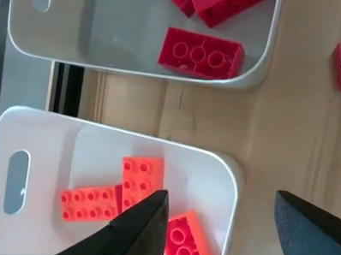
How far ahead of the fingertips, along the approach axis, is the white bin near (37, 146)?
Answer: 0.14 m
Q: lateral offset of the white bin near (37, 146) from the end effector's fingertips.
Answer: Left: 0.16 m
